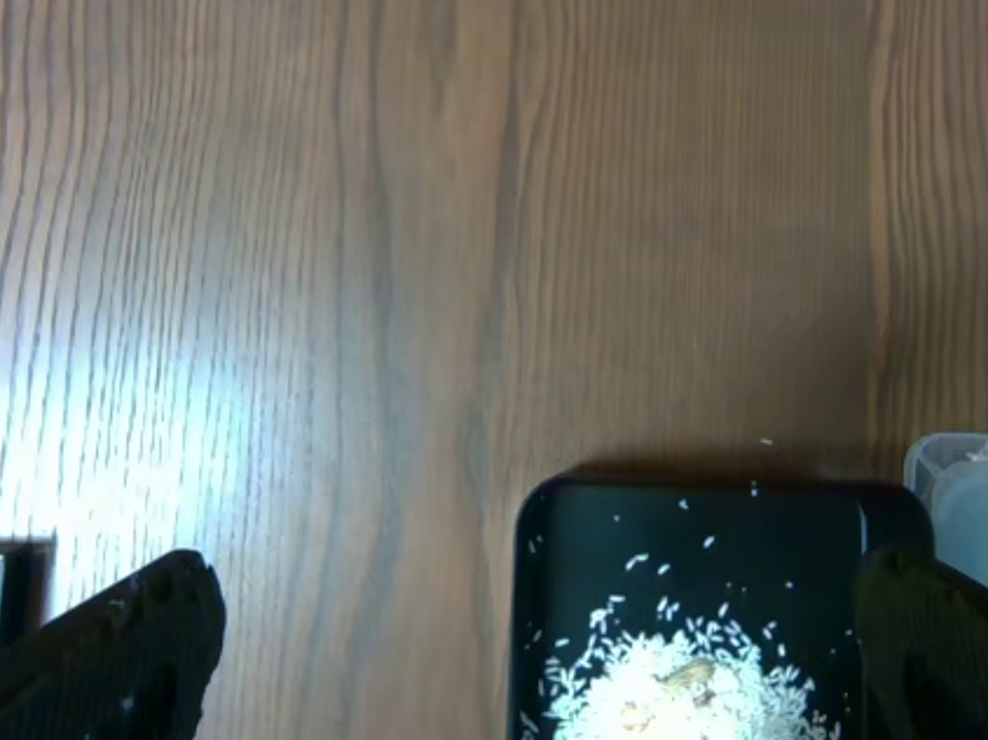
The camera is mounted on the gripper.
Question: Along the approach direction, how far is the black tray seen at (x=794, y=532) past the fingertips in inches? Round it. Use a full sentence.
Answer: Measured along the approach axis, the fingertips are short of the black tray by 9 inches.

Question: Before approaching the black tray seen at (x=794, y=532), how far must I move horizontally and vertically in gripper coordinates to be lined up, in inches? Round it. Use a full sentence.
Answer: To center the black tray seen at (x=794, y=532) on the tool axis, the gripper moves 5 inches to the right and 7 inches down.

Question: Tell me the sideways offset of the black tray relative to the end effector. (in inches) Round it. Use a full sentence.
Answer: Compared with the fingertips, the black tray sits off to the side by 5 inches to the right.

